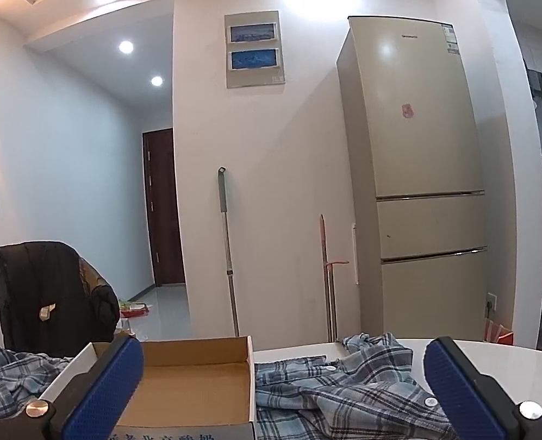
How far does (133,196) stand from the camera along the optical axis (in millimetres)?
4056

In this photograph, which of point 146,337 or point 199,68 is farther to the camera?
point 146,337

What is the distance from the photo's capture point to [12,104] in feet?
5.75

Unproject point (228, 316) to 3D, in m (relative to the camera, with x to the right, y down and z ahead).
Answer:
(-0.235, 0.527, 1.774)

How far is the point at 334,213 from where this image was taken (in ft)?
5.77

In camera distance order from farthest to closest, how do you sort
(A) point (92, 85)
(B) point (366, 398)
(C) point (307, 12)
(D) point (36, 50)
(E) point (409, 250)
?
1. (A) point (92, 85)
2. (D) point (36, 50)
3. (C) point (307, 12)
4. (E) point (409, 250)
5. (B) point (366, 398)

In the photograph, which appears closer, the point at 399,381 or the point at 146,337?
the point at 399,381

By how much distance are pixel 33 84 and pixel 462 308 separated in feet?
10.44

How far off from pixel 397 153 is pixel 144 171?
3906 millimetres

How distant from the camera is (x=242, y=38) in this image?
175.3 centimetres

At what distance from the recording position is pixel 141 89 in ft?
11.58

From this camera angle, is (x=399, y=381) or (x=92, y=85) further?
(x=92, y=85)

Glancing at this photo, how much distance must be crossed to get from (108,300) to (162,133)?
11.415 ft

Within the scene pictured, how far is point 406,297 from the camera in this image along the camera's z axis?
4.226ft

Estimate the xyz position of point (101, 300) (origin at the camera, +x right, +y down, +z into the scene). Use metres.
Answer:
(-0.797, 0.363, 1.389)

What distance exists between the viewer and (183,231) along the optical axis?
1.78m

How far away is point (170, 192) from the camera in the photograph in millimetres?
4405

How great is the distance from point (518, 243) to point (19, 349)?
2.50m

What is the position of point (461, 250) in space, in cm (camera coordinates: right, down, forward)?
(81.9, 12.2, 127.1)

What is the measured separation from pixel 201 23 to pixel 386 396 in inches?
82.42

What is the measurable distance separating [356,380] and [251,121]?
62.94 inches

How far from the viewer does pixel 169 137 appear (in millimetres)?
4401

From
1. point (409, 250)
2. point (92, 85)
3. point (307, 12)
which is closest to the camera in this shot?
point (409, 250)
